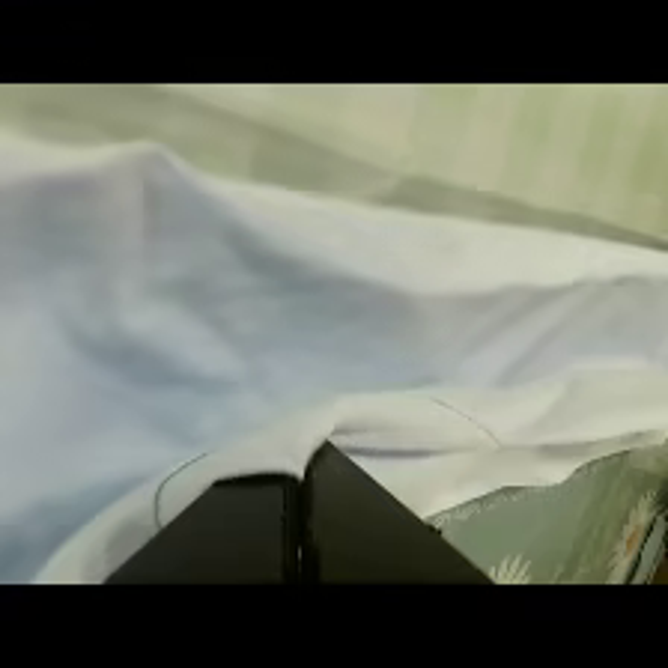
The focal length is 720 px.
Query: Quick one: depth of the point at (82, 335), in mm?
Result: 222 mm or so.
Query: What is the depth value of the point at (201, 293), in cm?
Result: About 24.8 cm.
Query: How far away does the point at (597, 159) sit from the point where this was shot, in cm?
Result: 42.0 cm.
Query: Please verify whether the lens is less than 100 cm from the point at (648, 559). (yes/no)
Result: yes
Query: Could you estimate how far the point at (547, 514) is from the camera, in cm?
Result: About 54.4 cm.
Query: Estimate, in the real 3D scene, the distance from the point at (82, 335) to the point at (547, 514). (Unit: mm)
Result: That's roughly 428 mm.
